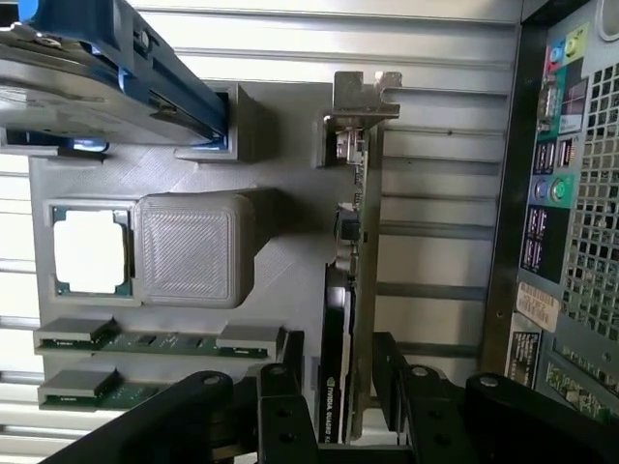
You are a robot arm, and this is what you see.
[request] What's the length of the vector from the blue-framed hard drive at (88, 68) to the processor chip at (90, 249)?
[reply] Roughly 15.9 centimetres.
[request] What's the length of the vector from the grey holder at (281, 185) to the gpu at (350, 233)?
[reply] Roughly 8.7 centimetres.
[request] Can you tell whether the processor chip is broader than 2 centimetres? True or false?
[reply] true
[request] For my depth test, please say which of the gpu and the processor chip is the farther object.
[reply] Looks like the processor chip.
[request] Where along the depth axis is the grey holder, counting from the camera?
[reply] That's 23.3 centimetres.
